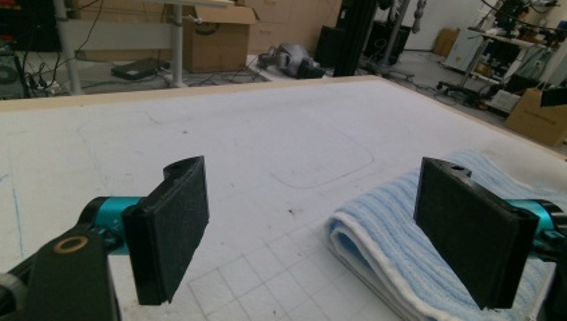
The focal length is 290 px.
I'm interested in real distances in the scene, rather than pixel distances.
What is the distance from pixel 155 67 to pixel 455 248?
239.6 centimetres

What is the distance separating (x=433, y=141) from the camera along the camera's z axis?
437 mm

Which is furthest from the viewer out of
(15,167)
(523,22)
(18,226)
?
(523,22)

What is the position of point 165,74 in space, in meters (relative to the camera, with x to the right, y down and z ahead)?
(-0.893, -0.650, 2.180)

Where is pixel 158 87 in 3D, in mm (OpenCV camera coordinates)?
(-853, -496, 1971)

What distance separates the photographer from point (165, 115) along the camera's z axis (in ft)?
1.123

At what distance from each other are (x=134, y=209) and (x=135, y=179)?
0.643ft

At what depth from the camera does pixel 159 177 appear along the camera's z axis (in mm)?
249

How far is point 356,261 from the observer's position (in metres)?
0.202

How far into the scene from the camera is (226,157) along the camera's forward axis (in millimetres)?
294

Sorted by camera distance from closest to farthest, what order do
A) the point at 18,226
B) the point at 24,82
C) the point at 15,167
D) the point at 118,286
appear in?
1. the point at 118,286
2. the point at 18,226
3. the point at 15,167
4. the point at 24,82

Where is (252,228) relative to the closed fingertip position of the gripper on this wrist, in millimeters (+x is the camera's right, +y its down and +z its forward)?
(-34, 44, 107)

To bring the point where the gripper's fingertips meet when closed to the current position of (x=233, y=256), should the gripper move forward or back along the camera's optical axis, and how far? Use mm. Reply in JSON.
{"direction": "forward", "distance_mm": 82}

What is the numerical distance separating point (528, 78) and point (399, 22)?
1.403 metres

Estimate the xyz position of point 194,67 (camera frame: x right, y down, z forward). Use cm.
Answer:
(-72.7, -75.8, 236.1)

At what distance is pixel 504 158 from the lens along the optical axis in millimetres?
431

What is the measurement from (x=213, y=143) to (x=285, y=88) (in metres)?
0.234

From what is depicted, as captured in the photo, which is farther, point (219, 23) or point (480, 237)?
point (219, 23)

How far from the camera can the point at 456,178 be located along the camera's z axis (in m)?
0.082

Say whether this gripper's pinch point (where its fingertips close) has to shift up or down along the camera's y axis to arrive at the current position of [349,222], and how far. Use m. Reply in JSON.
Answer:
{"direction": "down", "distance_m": 0.035}

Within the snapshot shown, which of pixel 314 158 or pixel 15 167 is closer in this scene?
pixel 15 167

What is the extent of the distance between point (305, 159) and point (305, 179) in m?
0.038

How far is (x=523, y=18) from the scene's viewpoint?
3.114m

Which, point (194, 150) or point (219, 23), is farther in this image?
point (219, 23)

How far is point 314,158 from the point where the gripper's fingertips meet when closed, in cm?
21.2

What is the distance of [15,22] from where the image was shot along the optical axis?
180.8 cm

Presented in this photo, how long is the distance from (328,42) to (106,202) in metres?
3.085
